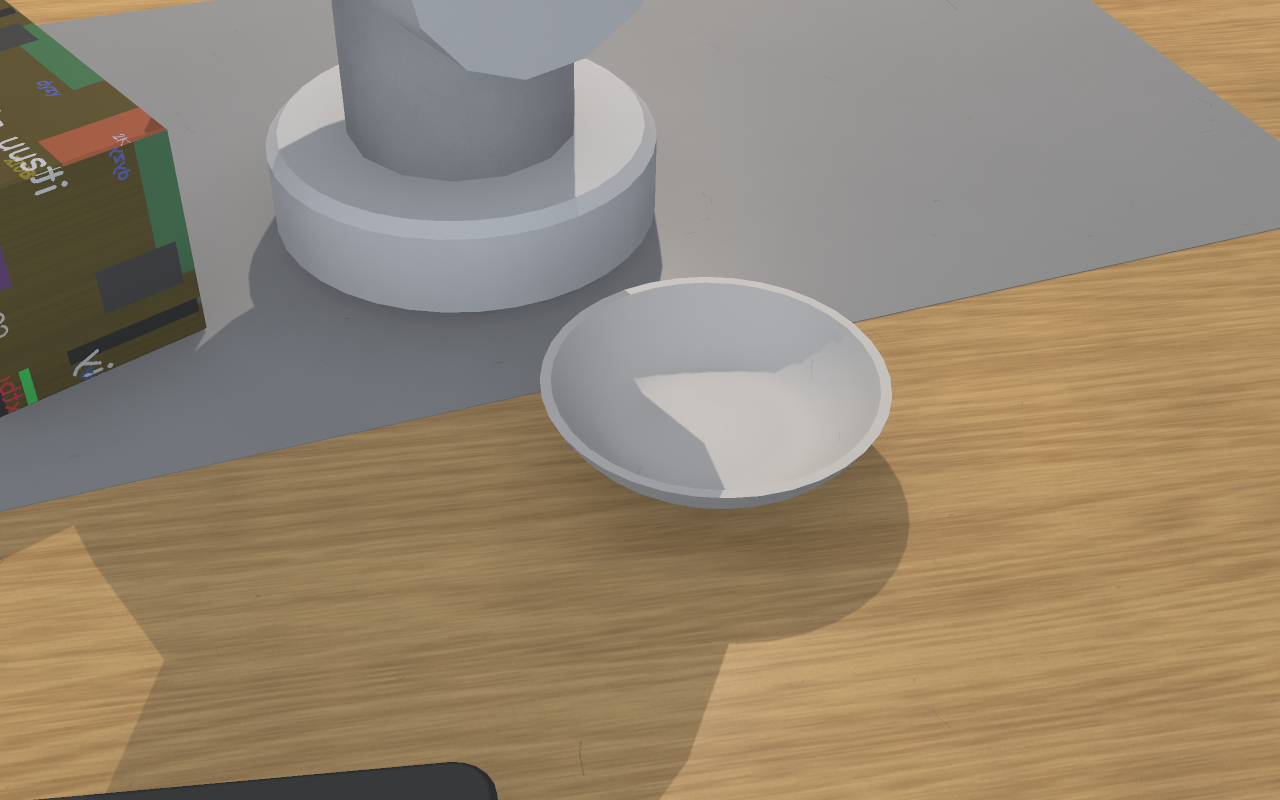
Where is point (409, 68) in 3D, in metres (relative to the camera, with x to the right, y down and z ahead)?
(-0.068, -0.098, 0.466)

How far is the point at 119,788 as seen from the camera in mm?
354

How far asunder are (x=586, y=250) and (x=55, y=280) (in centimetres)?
15.6

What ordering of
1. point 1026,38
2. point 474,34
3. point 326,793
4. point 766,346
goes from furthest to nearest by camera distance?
point 1026,38 > point 766,346 > point 474,34 > point 326,793

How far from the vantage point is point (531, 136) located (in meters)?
0.489

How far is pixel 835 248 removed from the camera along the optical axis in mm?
525

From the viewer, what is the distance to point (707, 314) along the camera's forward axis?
0.471 meters

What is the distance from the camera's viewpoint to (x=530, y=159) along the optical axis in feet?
1.621

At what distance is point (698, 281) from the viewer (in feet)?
1.542

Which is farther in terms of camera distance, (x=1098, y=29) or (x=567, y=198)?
(x=1098, y=29)

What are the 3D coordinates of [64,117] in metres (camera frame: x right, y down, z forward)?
(-0.162, -0.080, 0.443)

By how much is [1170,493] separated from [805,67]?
26.0 cm

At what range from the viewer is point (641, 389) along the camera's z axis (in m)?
0.459

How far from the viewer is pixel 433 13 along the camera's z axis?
1.383ft

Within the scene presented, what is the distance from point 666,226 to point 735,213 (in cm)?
2.5

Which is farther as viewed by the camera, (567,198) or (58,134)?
(567,198)

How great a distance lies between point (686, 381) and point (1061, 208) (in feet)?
0.554
